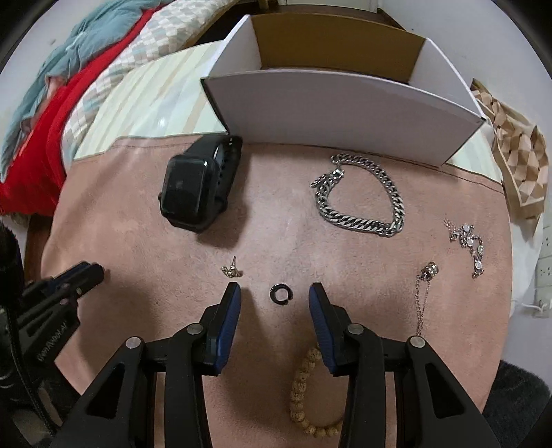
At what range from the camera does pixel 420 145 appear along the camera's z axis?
118 millimetres

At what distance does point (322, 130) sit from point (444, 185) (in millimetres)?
113

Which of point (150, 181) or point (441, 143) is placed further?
point (150, 181)

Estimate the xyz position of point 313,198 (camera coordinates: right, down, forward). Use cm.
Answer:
(2.7, -2.4, 14.2)

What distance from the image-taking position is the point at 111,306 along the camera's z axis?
0.142 metres

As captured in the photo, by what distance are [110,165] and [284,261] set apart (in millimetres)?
208

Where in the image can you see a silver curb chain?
(358, 203)

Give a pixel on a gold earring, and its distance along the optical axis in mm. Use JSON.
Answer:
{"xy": [233, 271], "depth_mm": 136}

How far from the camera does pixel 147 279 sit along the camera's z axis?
0.470ft

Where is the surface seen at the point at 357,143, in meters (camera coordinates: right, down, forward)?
(0.061, -0.066, 0.137)

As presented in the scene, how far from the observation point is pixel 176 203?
106 mm

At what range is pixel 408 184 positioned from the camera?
0.136 metres

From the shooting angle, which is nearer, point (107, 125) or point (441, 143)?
point (441, 143)

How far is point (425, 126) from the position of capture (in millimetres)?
99

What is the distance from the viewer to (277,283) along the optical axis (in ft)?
0.433

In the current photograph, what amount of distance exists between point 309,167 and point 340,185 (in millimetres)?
26

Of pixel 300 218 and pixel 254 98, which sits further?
pixel 300 218

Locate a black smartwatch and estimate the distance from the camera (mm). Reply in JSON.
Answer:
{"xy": [195, 188], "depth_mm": 104}

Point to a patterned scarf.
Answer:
(517, 148)

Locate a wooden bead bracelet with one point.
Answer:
(307, 389)

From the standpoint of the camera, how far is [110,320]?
13.9cm

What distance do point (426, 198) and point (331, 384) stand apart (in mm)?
152

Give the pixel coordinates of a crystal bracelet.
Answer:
(467, 241)
